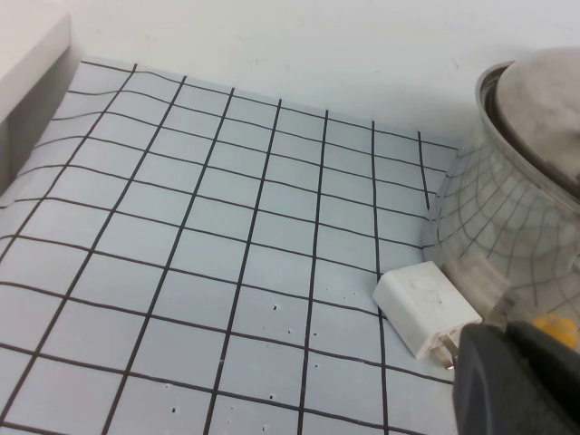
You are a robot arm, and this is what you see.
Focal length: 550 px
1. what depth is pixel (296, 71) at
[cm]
55.2 centimeters
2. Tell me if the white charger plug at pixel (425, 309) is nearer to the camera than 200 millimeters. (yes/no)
no
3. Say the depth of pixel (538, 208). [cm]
31.9 centimeters
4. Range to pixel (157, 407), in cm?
28.9 centimeters
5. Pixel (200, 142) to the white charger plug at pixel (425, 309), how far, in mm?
245 millimeters
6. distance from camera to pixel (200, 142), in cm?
48.1 centimeters
